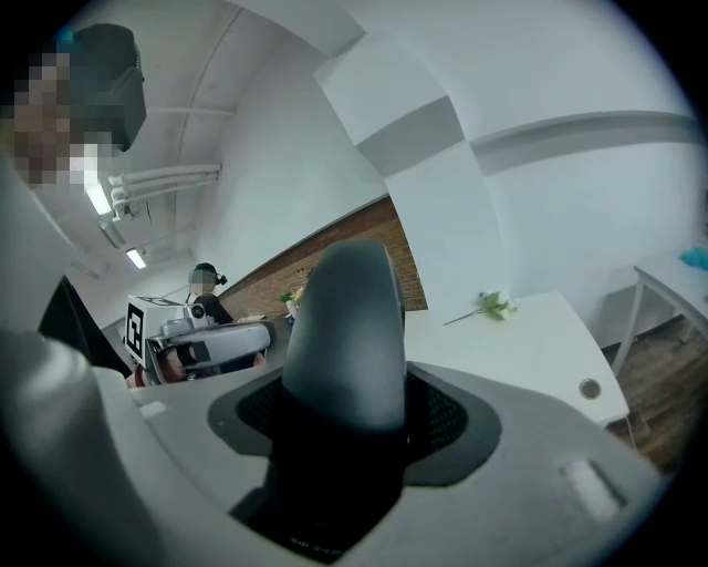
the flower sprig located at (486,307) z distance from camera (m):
0.552
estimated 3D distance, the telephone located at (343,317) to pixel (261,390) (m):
0.055
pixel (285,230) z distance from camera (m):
1.133
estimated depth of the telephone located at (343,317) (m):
0.086
